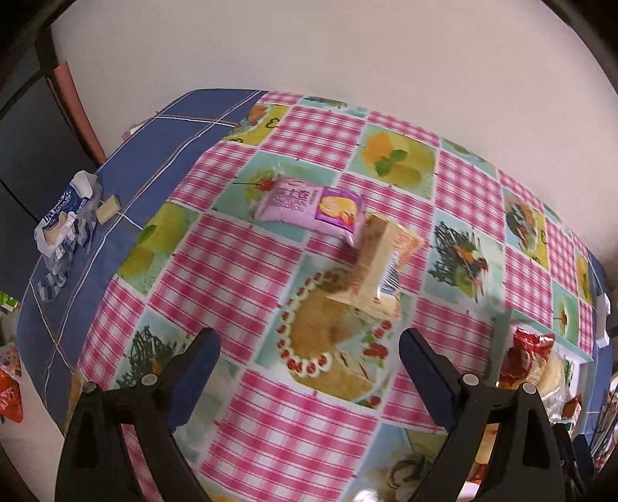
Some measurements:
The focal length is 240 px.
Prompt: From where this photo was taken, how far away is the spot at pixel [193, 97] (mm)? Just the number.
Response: 398

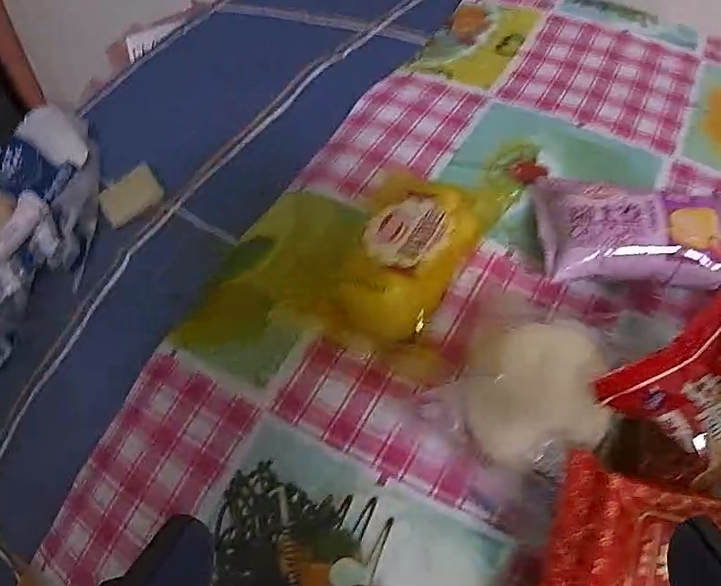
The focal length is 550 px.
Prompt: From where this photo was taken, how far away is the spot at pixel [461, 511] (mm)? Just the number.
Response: 203

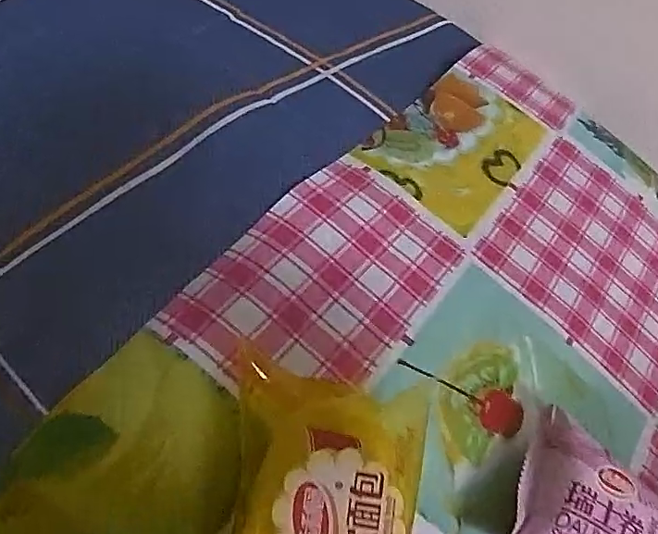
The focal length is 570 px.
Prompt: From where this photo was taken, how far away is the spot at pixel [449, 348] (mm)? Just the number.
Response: 224

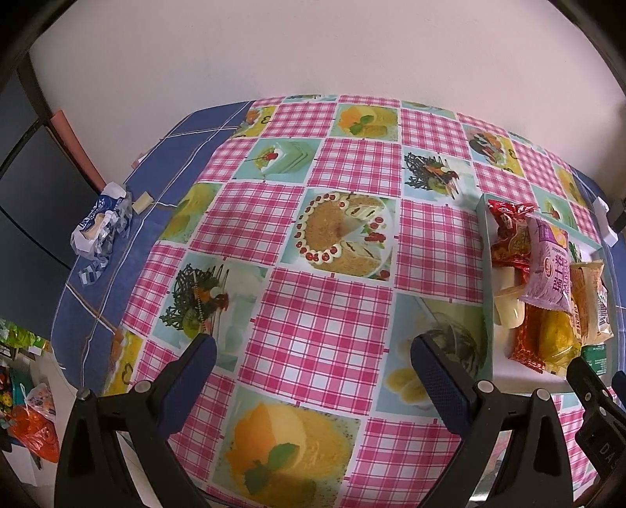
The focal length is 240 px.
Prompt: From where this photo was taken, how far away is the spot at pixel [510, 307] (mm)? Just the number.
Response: 166

